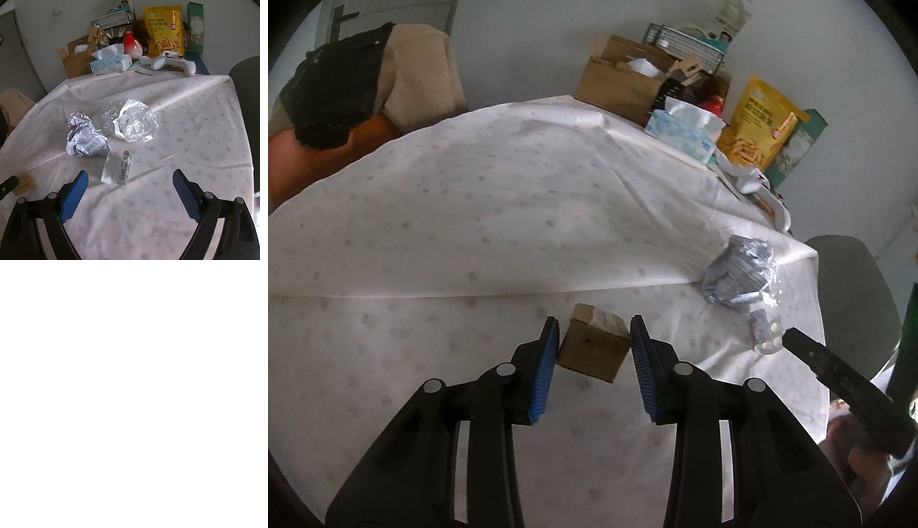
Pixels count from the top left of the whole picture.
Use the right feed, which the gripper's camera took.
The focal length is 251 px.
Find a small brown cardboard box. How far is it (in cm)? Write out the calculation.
Position in the image: (594, 347)
Endpoints: (565, 331), (627, 353)
Apparent size = √((627 - 565)² + (353 - 331)²) = 66 px
True size ≈ 3.0 cm
Distance = focal length × true size / apparent size = 251 × 3.0 / 66 = 11.4 cm
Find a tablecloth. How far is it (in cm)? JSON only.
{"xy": [471, 211], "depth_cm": 18.9}
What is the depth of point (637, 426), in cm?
13.2
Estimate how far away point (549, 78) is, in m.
0.871
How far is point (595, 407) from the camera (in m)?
0.134
